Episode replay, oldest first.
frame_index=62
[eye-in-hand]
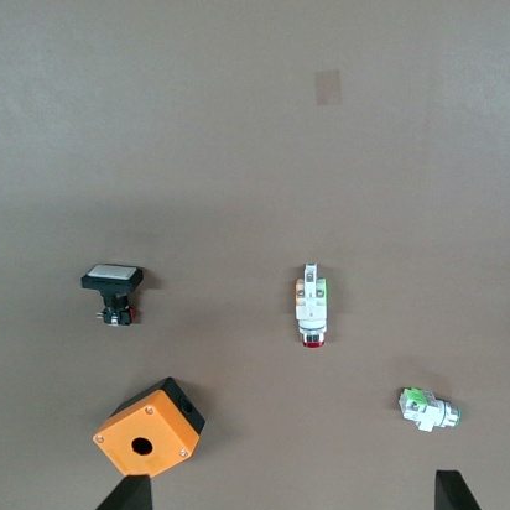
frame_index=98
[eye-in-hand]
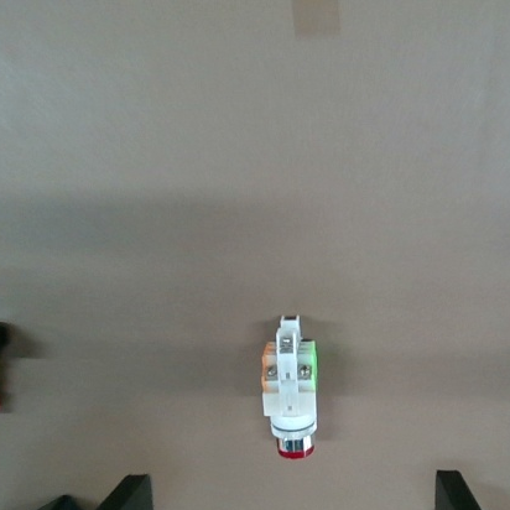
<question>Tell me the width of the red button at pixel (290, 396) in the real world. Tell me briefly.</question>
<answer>About 0.03 m across.</answer>
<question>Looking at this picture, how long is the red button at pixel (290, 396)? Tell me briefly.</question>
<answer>About 0.09 m, I think.</answer>
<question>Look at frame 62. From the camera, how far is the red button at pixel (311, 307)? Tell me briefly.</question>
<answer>Looks like 0.47 m.</answer>
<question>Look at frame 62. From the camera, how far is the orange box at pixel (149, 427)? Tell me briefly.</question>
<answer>0.48 m or so.</answer>
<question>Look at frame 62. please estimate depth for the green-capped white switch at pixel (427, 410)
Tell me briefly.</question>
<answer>Looks like 0.51 m.</answer>
